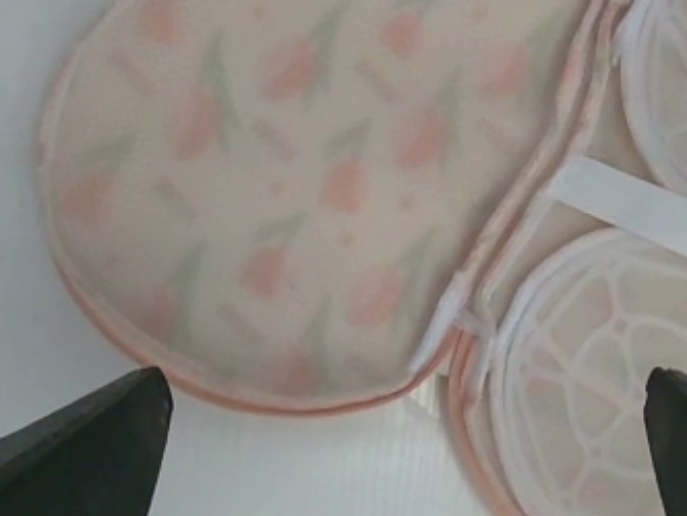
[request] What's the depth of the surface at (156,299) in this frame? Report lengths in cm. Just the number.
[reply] 34.3
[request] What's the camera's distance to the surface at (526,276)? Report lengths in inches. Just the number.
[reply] 14.0
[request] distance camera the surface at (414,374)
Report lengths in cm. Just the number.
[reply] 35.0
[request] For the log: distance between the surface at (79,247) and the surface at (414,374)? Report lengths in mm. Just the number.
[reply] 149
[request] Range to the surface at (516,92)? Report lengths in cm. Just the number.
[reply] 36.1
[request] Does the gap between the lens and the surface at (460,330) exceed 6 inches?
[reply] yes
